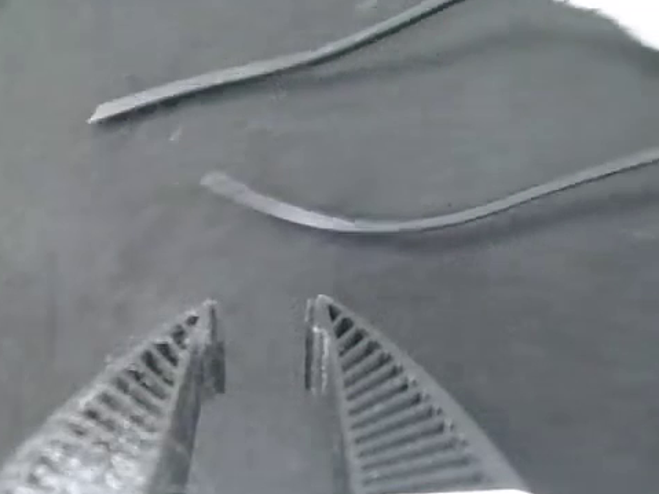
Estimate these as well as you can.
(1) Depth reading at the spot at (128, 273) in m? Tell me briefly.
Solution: Looks like 0.164 metres.
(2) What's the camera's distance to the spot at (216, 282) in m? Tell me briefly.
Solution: Somewhere near 0.162 metres.
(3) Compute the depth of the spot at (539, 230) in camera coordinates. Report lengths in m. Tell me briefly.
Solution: The depth is 0.161 metres.
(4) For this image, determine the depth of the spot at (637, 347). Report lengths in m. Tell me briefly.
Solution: 0.153 metres.
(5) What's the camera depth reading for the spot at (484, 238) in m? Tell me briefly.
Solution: About 0.161 metres.
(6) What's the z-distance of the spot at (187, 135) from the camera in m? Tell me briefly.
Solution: It's 0.173 metres away.
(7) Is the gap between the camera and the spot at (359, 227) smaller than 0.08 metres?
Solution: No
